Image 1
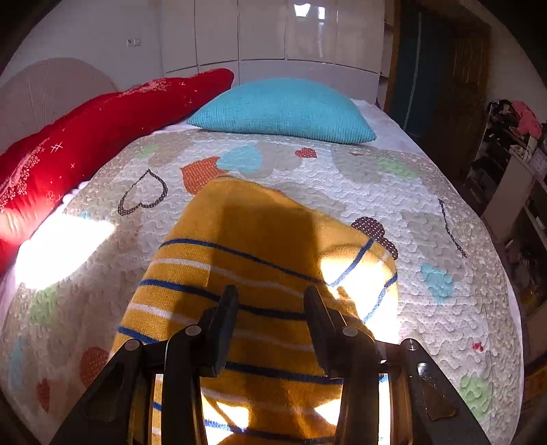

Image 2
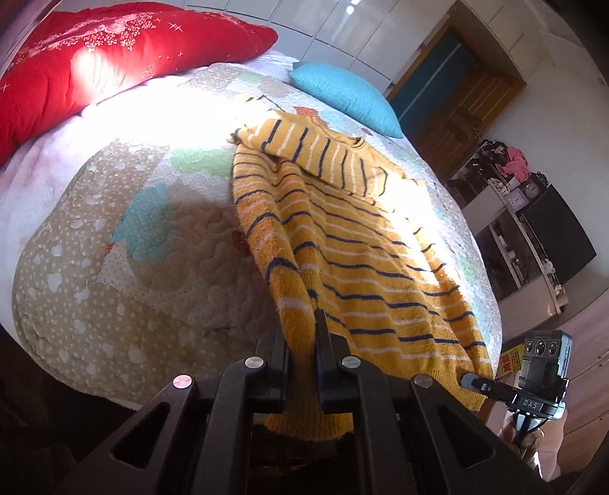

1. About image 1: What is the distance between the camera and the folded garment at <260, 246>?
17.1 centimetres
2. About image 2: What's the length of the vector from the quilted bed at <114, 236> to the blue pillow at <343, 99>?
72.0 centimetres
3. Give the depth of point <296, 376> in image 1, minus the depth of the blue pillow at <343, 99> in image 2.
-50.7 centimetres
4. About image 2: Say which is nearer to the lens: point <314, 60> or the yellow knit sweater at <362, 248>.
the yellow knit sweater at <362, 248>
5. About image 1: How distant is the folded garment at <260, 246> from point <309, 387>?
11.3 centimetres
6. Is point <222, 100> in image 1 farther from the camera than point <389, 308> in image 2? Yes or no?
yes
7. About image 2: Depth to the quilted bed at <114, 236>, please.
15.2 centimetres
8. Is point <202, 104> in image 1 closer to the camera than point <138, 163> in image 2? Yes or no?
no
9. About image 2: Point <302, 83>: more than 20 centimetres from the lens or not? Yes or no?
yes
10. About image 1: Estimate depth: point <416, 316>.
17.3 centimetres
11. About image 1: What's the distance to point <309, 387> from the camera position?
10.0 centimetres
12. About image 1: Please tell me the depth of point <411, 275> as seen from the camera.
20.7 centimetres
